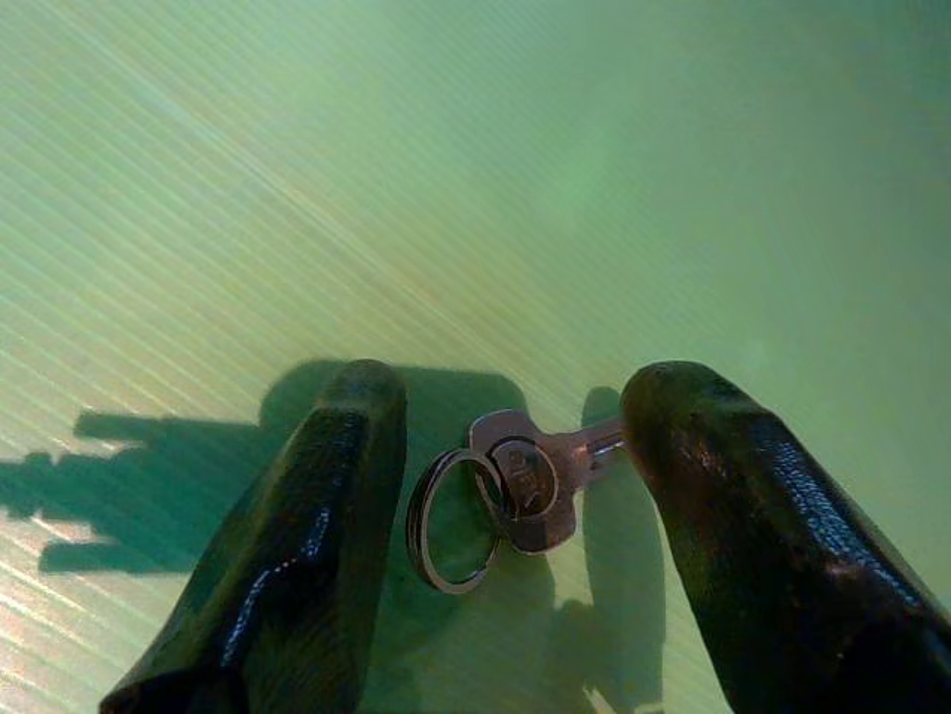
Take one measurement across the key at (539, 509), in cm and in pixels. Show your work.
Physical size ≈ 2.2 cm
Endpoints: (536, 551), (547, 434)
Apparent size = sqrt((547 - 536)^2 + (551 - 434)^2) = 118 px
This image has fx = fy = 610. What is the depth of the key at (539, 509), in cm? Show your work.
Distance = focal length * physical size / apparent size = 610 * 2.2 / 118 = 11.4 cm
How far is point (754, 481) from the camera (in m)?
0.068
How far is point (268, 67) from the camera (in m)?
0.115
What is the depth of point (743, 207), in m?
0.168
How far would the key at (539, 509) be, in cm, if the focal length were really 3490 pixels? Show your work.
Distance = focal length * physical size / apparent size = 3490 * 2.2 / 118 = 65.1 cm
